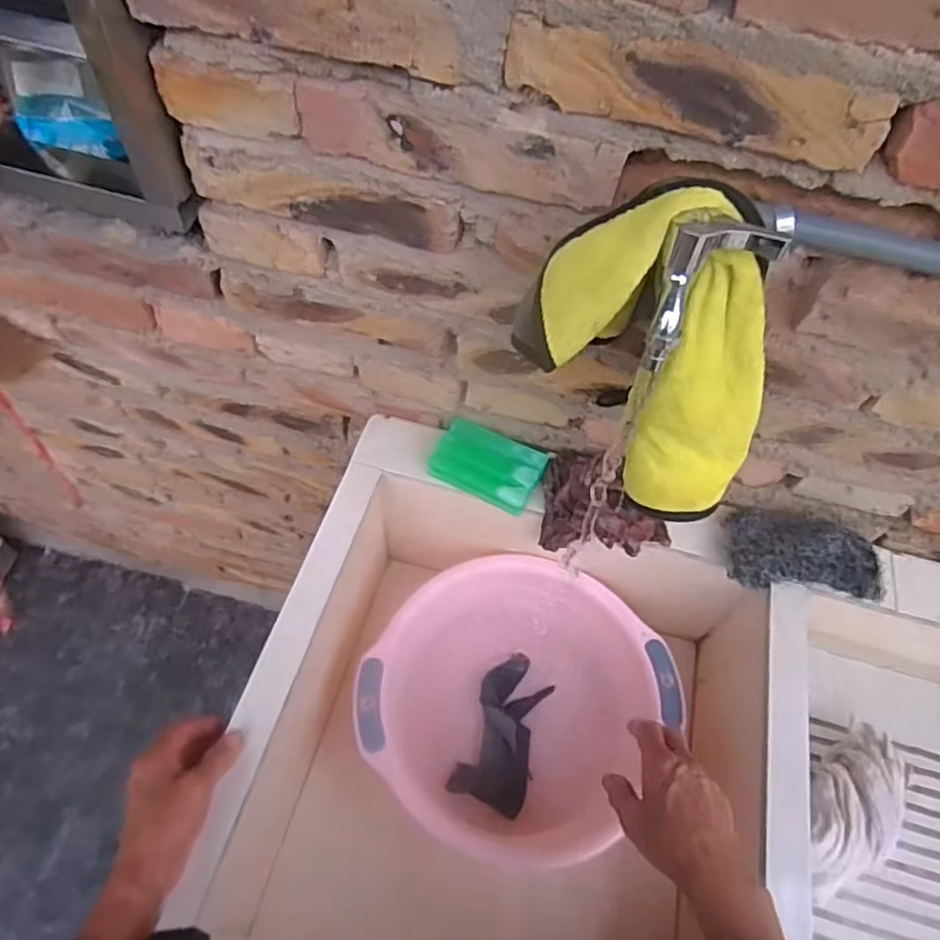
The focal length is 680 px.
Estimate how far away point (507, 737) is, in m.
0.71
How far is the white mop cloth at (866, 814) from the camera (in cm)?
61.2
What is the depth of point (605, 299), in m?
0.39
